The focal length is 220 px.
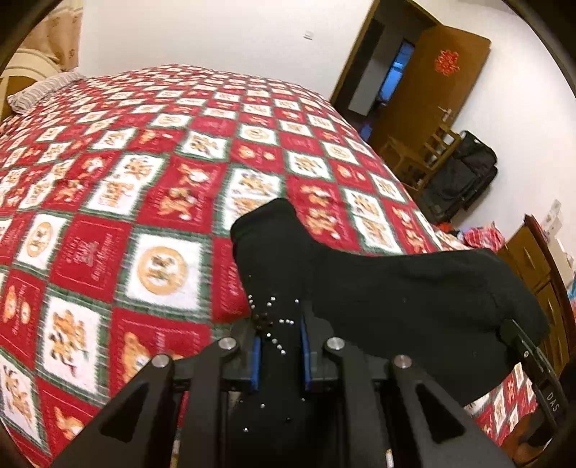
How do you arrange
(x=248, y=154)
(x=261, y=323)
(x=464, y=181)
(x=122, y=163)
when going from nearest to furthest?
(x=261, y=323), (x=122, y=163), (x=248, y=154), (x=464, y=181)

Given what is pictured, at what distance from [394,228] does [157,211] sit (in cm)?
33.5

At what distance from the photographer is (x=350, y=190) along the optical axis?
1.140 ft

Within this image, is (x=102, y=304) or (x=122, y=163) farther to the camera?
(x=122, y=163)

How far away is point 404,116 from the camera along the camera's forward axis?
165.9cm

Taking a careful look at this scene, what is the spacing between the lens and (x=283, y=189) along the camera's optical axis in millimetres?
294

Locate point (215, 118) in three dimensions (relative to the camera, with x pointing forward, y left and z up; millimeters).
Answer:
(395, 138, 268)

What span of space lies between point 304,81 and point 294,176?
6.172ft

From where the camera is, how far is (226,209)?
0.808 feet

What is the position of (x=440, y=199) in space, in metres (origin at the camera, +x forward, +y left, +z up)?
(1.320, -1.200, 0.342)

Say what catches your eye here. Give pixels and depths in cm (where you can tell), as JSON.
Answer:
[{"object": "black pants", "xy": [413, 298]}, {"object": "bed", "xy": [162, 179], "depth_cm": 24.6}]

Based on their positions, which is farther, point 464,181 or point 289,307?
point 464,181

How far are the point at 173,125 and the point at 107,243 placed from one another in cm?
27.7

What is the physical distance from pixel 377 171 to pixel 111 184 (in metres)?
0.499

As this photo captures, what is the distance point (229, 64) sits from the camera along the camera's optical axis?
1.325 meters

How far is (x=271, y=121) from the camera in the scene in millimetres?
458

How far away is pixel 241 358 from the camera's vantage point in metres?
0.070

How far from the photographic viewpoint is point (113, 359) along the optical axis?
0.115m
